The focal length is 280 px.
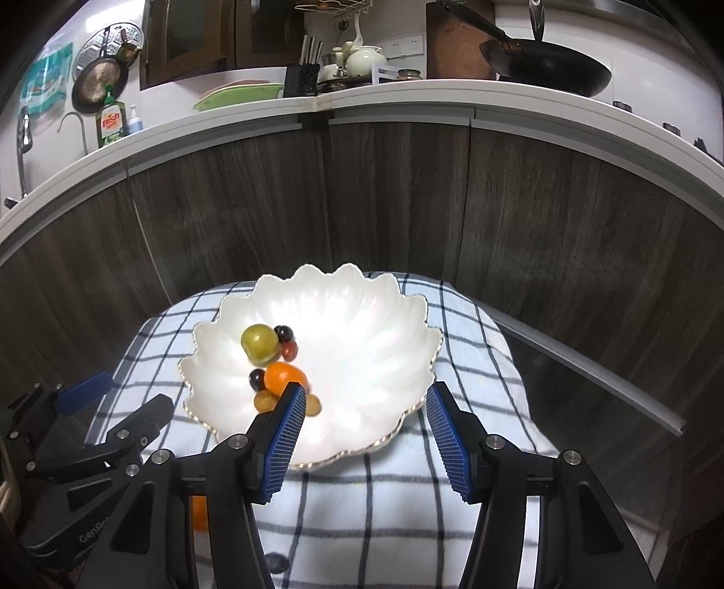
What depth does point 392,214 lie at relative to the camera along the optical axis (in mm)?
546

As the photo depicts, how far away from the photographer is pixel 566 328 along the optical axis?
378 millimetres

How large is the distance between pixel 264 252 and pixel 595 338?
2.308 feet

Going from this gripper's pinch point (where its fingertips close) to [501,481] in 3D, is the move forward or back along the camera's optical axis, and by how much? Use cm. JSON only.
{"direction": "back", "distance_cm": 7.0}

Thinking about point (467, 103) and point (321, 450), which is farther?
point (467, 103)

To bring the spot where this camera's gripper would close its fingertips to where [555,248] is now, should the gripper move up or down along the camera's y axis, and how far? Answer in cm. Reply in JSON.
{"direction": "up", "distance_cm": 13.1}

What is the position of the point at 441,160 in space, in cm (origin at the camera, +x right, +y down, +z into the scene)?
(12.8, -25.3, 40.6)

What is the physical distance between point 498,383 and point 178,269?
0.599 m

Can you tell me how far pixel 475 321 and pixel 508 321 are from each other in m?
0.134

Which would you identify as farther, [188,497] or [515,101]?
[515,101]

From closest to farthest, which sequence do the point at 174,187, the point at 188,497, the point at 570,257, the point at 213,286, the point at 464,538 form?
the point at 188,497 → the point at 464,538 → the point at 570,257 → the point at 174,187 → the point at 213,286

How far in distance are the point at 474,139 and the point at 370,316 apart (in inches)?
12.45

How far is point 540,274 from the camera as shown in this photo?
1.243 feet

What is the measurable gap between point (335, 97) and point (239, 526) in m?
0.645

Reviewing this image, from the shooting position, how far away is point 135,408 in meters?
0.265

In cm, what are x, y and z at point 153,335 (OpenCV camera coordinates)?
(-36.7, 4.0, 38.0)

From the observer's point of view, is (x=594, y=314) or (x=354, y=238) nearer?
(x=594, y=314)

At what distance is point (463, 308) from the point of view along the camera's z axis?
1.320 ft

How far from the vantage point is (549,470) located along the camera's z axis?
0.063m

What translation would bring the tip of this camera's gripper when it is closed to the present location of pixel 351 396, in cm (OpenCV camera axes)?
(-1.6, 5.5, 16.5)

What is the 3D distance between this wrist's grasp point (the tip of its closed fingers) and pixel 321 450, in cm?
15.0

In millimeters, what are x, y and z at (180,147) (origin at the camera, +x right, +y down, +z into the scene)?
(-347, -308, 371)

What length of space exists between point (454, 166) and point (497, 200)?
0.298 feet

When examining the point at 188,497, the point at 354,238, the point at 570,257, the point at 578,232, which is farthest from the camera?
the point at 354,238

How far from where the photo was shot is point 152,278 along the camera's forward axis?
0.442 meters

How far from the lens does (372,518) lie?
192 mm

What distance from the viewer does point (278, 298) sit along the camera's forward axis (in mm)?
382
